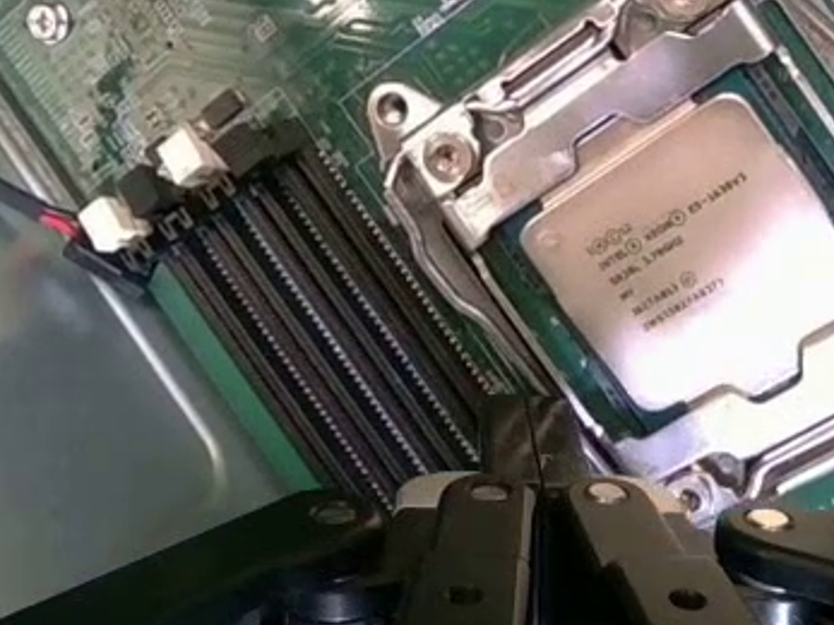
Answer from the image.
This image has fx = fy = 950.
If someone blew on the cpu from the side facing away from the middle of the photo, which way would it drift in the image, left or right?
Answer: left
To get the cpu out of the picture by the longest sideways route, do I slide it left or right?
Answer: left
